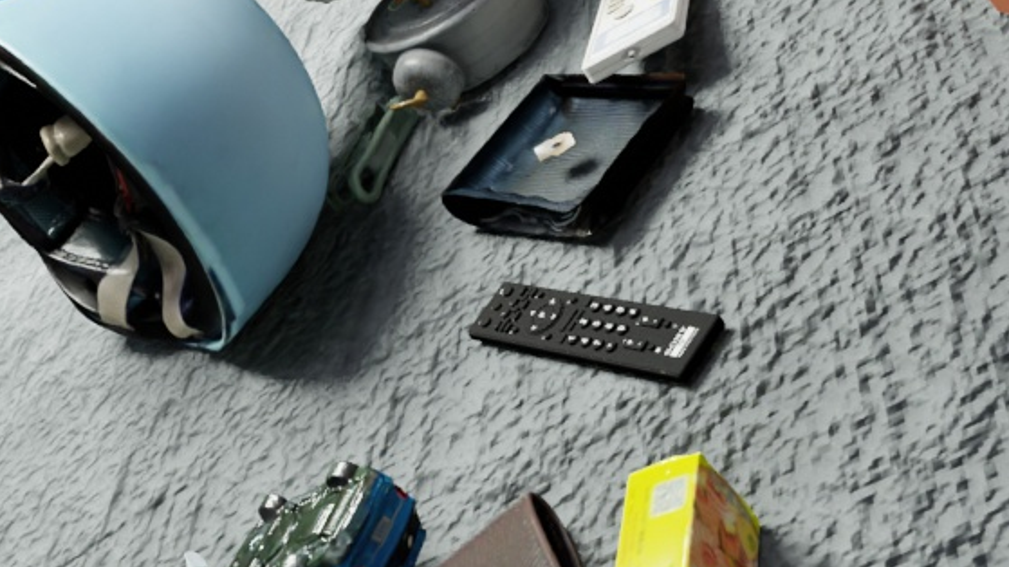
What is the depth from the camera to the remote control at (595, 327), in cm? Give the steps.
Opposite edges: (478, 314), (709, 351)
Actual size parallel to the image plane ≈ 9.5 cm
Size in pixels = √((709 - 478)² + (351 - 314)²) = 234 px
Focal length ≈ 1660 px
Distance from the camera = focal length × actual size / size in pixels = 1660 × 9.5 / 234 = 67.4 cm
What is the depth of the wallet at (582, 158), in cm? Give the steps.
Opposite edges: (445, 208), (684, 80)
Actual size parallel to the image plane ≈ 12.6 cm
Size in pixels = √((684 - 445)² + (208 - 80)²) = 271 px
Distance from the camera = focal length × actual size / size in pixels = 1660 × 12.6 / 271 = 77.2 cm
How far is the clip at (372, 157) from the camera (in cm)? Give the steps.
Opposite edges: (403, 96), (342, 208)
Actual size parallel to the image plane ≈ 7.0 cm
Size in pixels = √((403 - 342)² + (208 - 96)²) = 128 px
Distance from the camera = focal length × actual size / size in pixels = 1660 × 7.0 / 128 = 90.8 cm
